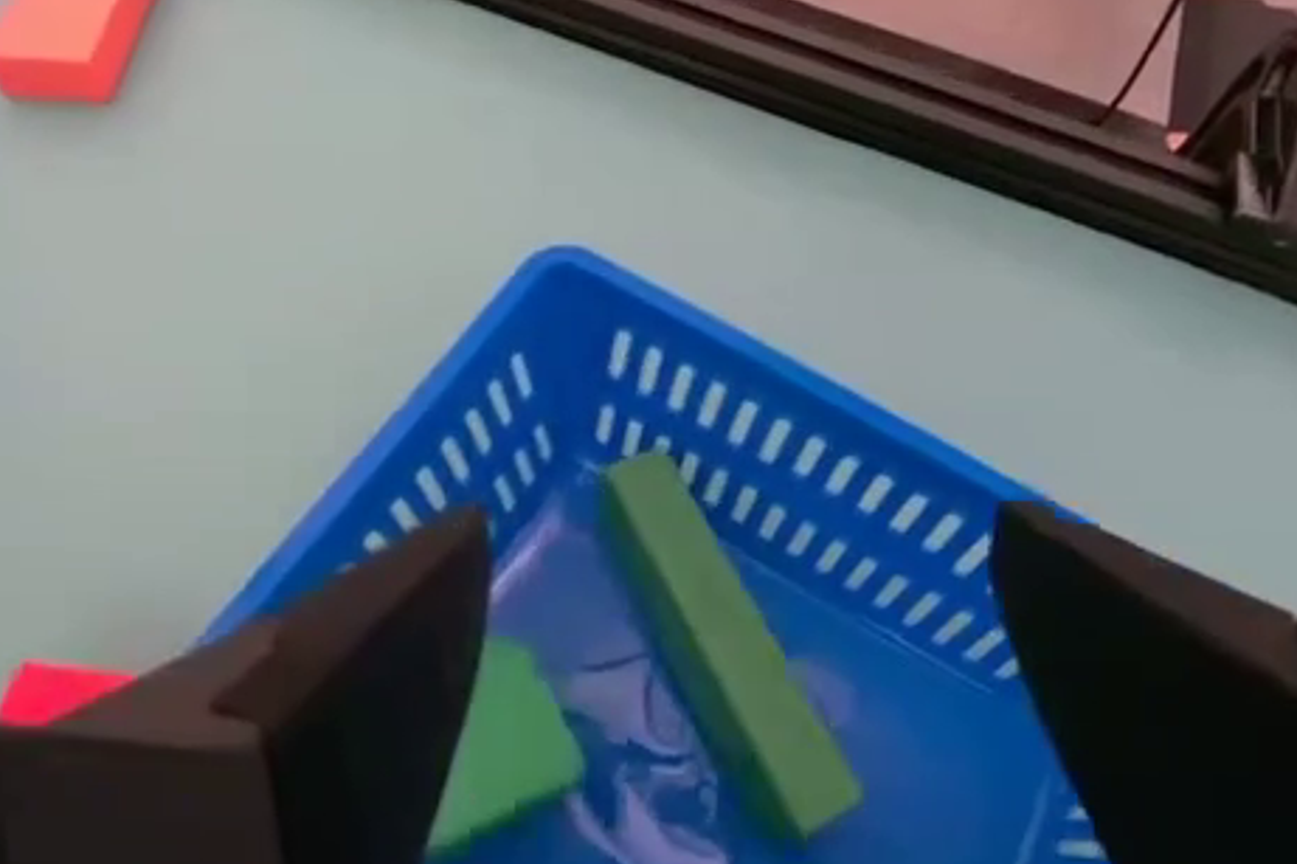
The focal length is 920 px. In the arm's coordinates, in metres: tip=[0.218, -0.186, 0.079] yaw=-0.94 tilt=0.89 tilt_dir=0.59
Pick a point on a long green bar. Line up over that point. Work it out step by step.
Long green bar: pixel (724, 645)
Spot straight below the gripper: (694, 666)
Gap right in the image ≈ 0.006 m
Gap up in the image ≈ 0.003 m
Image right, in the arm's axes = (cos(yaw), sin(yaw)) = (cos(-0.94), sin(-0.94)) = (0.590, -0.808)
Image up, in the arm's axes = (-sin(yaw), cos(yaw)) = (0.808, 0.590)
Move = gap right × image right + gap up × image up = 0.006 × (0.590, -0.808) + 0.003 × (0.808, 0.590) = (0.006, -0.003) m
New position = tip + move = (0.218, -0.186) + (0.006, -0.003) = (0.224, -0.189) m
Length of the move = √(0.006² + (-0.003)²) = 0.007 m
Lined up before the move (within 0.02 m)? 0.007 < 0.02, so yes
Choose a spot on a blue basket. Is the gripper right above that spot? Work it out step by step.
Blue basket: pixel (876, 533)
Spot straight below the gripper: (694, 666)
Gap right in the image ≈ 0.035 m
Gap up in the image ≈ 0.024 m
Image right, in the arm's axes = (cos(yaw), sin(yaw)) = (cos(-0.94), sin(-0.94)) = (0.590, -0.808)
Image up, in the arm's axes = (-sin(yaw), cos(yaw)) = (0.808, 0.590)
Move = gap right × image right + gap up × image up = 0.035 × (0.590, -0.808) + 0.024 × (0.808, 0.590) = (0.040, -0.014) m
New position = tip + move = (0.218, -0.186) + (0.040, -0.014) = (0.258, -0.200) m
Length of the move = √(0.040² + (-0.014)²) = 0.042 m
Lined up (within 0.02 m)? 0.042 ≥ 0.02, so no
